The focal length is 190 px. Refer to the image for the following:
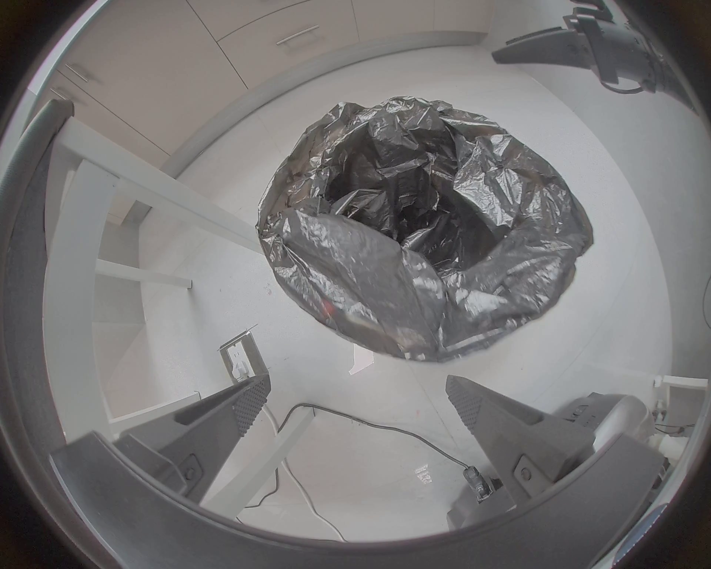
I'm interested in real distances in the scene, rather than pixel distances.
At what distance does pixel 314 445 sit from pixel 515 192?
1.781 feet

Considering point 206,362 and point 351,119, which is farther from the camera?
point 206,362

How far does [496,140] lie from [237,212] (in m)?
0.580

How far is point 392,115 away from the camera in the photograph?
13.7 centimetres

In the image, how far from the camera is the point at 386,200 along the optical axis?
17.0cm

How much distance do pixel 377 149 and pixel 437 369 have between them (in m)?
0.371

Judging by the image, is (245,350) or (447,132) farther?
(245,350)

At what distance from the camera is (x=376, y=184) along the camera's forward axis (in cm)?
17.7

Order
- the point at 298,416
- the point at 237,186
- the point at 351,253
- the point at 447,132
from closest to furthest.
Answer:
the point at 351,253 → the point at 447,132 → the point at 298,416 → the point at 237,186

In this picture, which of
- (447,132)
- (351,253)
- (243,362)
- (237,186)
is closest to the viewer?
(351,253)

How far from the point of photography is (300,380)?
37.5 centimetres

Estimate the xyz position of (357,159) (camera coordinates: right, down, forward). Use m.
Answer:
(0.002, -0.116, 0.159)

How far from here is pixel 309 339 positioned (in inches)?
15.17

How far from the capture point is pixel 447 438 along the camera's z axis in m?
0.309

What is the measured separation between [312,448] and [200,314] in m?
0.455

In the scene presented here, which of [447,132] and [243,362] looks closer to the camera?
[447,132]

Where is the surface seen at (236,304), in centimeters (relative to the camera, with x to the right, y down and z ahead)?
(-29.2, 4.9, 42.7)

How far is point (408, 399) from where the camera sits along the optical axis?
0.336 meters

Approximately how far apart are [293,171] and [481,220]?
0.165 metres

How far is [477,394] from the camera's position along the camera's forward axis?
67 millimetres

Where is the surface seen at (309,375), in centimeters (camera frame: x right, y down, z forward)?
(-9.5, 19.1, 37.3)

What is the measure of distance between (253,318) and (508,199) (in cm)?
48.7

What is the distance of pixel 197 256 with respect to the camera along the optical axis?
18.72 inches
